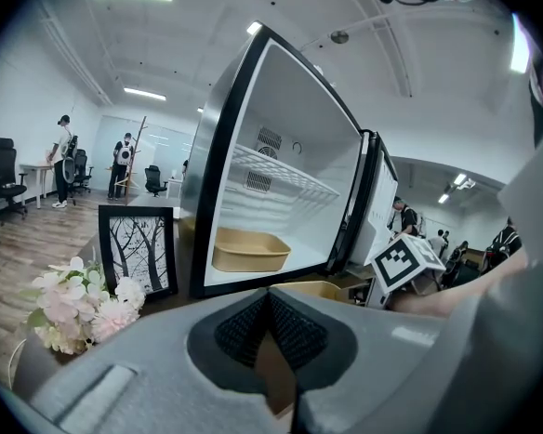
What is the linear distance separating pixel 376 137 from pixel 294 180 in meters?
0.30

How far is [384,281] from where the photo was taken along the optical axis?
0.15 meters

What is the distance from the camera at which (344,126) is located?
13.52 inches

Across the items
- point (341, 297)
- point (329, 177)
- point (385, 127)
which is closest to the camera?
point (341, 297)

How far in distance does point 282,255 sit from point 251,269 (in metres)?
0.07

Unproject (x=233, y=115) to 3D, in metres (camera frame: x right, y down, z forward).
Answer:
(-0.048, -0.130, 0.154)

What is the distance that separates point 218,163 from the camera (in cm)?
16.2

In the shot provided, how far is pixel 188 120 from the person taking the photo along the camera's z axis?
3490 millimetres

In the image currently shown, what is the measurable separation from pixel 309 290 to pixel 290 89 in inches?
16.82

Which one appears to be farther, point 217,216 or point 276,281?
point 276,281

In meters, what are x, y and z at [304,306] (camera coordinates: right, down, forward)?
(0.021, 0.055, 0.077)

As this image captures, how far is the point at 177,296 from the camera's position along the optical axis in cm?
20.1

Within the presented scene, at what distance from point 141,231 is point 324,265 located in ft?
1.56

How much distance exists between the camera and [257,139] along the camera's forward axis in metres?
0.40

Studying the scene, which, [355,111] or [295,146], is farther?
[355,111]

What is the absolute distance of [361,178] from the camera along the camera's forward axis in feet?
1.26

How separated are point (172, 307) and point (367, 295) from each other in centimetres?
31.4

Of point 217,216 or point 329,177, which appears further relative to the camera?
point 329,177

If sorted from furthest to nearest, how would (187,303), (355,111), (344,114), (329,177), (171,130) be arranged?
(171,130) > (355,111) > (329,177) > (344,114) > (187,303)

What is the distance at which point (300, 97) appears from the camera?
0.889 ft

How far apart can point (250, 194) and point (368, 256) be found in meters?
0.43

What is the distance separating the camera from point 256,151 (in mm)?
215

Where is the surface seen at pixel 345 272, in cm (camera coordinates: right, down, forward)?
(29.1, 21.9, 49.4)
